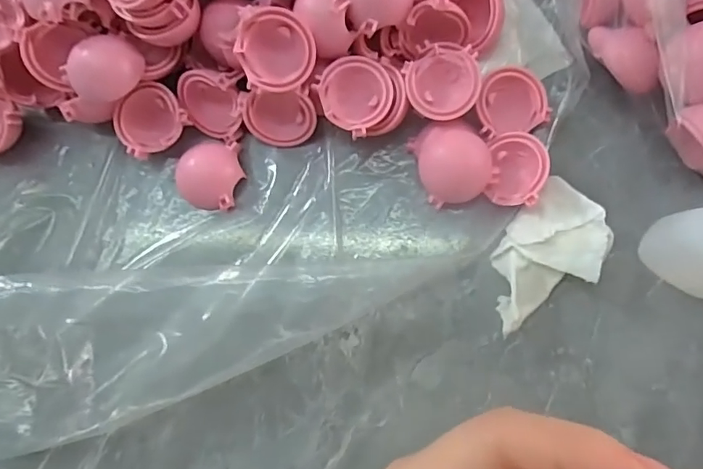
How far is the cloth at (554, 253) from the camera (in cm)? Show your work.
Opposite edges: (605, 212), (502, 330)
True size ≈ 6.1 cm
Size in the image = sqrt((605 - 502)^2 + (330 - 212)^2) = 157 px
Focal length ≈ 490 px
Distance from the camera = focal length * true size / size in the image = 490 * 6.1 / 157 = 19.0 cm
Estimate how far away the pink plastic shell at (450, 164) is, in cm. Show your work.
Opposite edges: (434, 122), (463, 203)
True size ≈ 3.5 cm
Size in the image = sqrt((463 - 434)^2 + (203 - 122)^2) = 86 px
Distance from the camera = focal length * true size / size in the image = 490 * 3.5 / 86 = 19.9 cm
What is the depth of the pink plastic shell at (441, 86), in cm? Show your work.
Opposite edges: (404, 82), (481, 82)
True size ≈ 3.1 cm
Size in the image = 481 - 404 = 77 px
Distance from the camera = focal length * true size / size in the image = 490 * 3.1 / 77 = 19.7 cm
